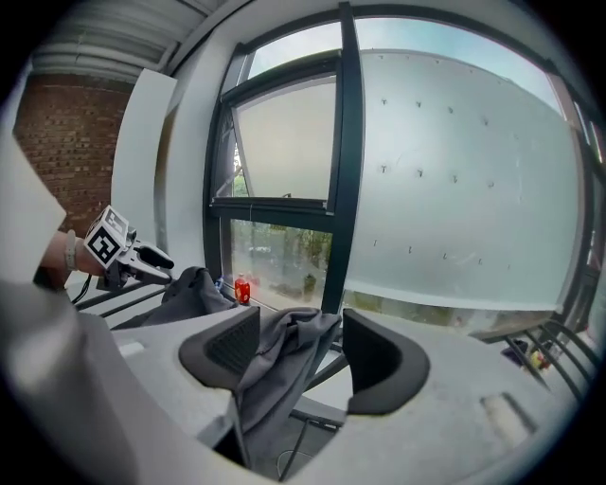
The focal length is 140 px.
From the lens, the spot at pixel (340, 182) is about 18.9 inches away.
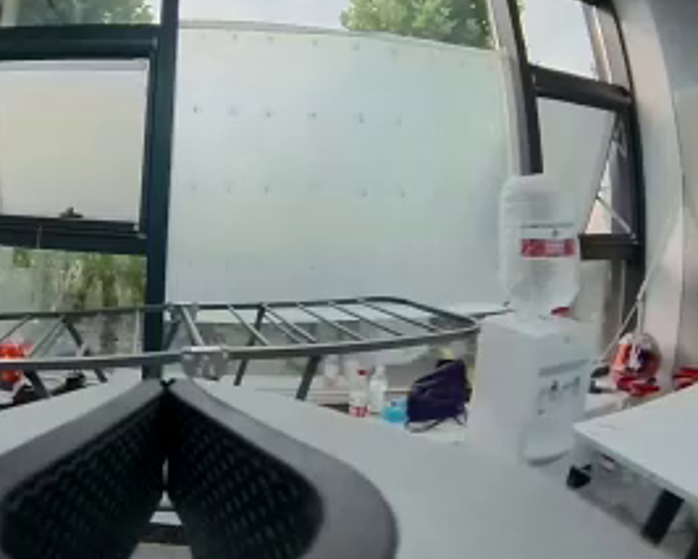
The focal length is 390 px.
From the lens, the spot at pixel (471, 72) is about 72.0 inches away.
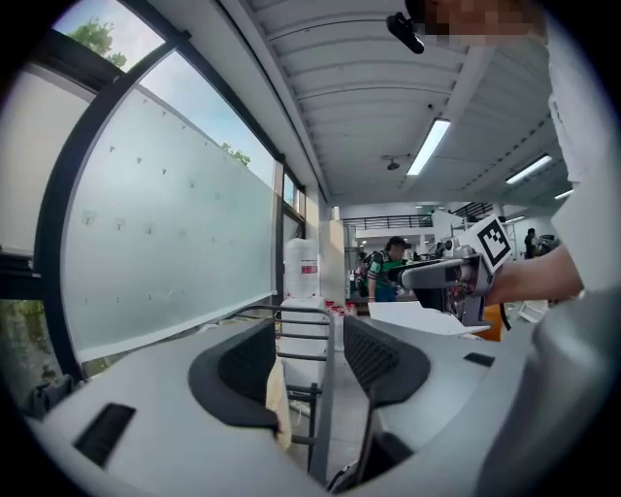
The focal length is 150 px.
From the lens, the spot at pixel (223, 139) is about 34.8 inches away.
